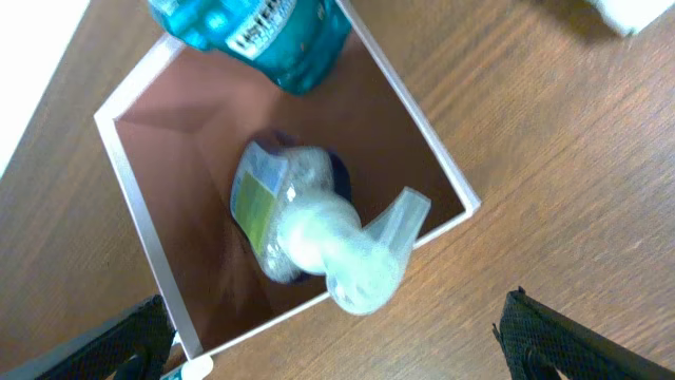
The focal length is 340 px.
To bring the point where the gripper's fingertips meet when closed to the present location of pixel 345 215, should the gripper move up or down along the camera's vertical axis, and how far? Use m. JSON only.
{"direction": "up", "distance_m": 0.021}

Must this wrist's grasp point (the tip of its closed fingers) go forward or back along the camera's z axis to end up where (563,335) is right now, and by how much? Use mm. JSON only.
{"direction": "back", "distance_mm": 25}

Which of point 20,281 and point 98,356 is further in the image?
point 20,281

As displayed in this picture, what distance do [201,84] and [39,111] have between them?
35.1 centimetres

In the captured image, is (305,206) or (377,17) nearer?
(305,206)

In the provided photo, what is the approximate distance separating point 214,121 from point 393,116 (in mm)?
174

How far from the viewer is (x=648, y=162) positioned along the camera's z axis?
189 mm

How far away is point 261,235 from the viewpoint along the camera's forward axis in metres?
0.194

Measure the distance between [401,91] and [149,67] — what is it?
0.180 meters

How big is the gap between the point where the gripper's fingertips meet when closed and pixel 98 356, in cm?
5.4

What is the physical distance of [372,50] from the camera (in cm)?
17.0

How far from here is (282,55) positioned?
22.4 centimetres

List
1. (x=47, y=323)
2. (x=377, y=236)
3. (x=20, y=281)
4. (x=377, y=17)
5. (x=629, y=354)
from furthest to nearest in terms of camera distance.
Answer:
1. (x=20, y=281)
2. (x=47, y=323)
3. (x=377, y=17)
4. (x=377, y=236)
5. (x=629, y=354)

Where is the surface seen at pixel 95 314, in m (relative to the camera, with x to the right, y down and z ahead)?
(-0.291, 0.148, 0.406)

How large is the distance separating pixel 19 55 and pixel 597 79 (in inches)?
23.11

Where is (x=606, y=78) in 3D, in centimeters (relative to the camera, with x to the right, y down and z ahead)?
(15.6, -6.5, 19.7)

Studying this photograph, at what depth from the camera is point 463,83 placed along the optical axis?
0.756 feet

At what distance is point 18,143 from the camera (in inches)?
19.15

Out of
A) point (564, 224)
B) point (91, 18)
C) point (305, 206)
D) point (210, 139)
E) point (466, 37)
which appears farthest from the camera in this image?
point (91, 18)

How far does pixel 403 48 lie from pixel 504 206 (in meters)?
0.132

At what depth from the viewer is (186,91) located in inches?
10.75

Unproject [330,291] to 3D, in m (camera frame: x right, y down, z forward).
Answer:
(-0.003, 0.042, 0.140)

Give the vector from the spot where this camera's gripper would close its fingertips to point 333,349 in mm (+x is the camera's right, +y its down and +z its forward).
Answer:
(-3, 93, 176)

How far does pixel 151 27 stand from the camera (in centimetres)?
36.5

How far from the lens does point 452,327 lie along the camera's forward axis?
0.233 metres

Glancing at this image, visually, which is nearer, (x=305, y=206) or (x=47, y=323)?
(x=305, y=206)

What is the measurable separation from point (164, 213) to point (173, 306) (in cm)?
7.0
